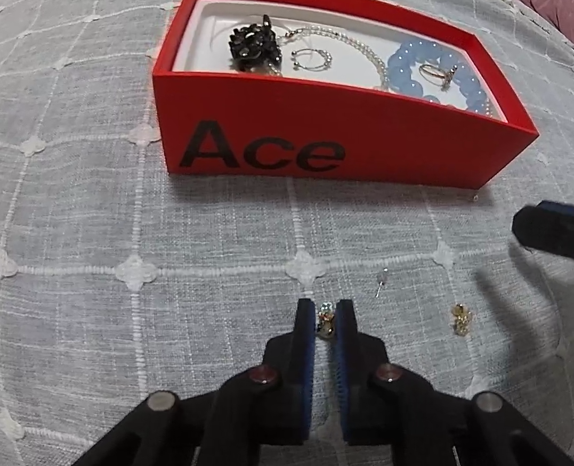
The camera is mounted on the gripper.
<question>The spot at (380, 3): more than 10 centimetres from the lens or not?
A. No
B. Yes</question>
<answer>B</answer>
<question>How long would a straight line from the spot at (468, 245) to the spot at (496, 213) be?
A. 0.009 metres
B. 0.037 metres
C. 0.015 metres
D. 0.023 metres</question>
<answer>B</answer>
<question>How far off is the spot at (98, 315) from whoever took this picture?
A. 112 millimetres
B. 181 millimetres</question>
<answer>A</answer>
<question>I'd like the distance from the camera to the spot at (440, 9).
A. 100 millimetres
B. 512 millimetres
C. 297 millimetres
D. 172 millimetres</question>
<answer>C</answer>
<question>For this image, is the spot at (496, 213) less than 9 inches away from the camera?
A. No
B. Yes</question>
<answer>B</answer>
